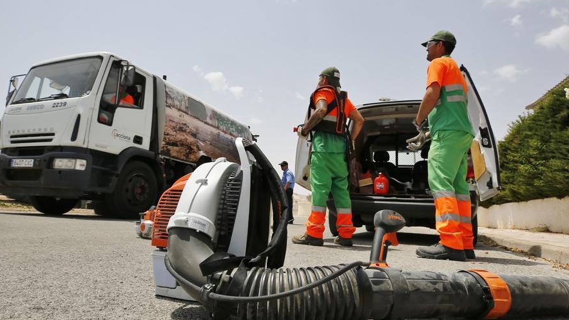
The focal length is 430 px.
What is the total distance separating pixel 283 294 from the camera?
1.25 metres

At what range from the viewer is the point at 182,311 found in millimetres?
1673

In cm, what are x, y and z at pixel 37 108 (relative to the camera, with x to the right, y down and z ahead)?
(-400, -84, 680)

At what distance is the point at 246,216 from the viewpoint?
1.60 metres

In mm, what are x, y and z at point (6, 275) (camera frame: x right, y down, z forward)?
(-1386, 578, 2102)

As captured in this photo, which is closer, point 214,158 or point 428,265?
point 428,265

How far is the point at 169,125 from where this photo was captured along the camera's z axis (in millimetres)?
8355

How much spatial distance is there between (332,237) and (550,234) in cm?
474

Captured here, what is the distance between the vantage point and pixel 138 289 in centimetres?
201

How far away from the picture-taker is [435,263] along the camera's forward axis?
335 cm

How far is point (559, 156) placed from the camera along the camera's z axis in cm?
782

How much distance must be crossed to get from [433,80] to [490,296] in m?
2.48

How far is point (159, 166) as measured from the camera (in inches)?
313

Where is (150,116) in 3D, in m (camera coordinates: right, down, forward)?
(-2.49, -0.81, 7.85)

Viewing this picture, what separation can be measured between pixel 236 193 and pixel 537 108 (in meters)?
9.08

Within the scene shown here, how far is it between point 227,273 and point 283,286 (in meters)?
0.19

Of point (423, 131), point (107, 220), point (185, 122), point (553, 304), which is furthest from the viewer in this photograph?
point (185, 122)

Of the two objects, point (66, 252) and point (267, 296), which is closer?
point (267, 296)

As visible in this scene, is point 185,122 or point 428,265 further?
point 185,122

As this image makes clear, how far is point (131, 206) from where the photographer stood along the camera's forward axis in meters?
7.33

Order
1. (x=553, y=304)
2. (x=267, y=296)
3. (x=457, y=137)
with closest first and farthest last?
(x=267, y=296) < (x=553, y=304) < (x=457, y=137)

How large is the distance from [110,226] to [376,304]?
15.4ft

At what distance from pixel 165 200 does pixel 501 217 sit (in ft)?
40.0
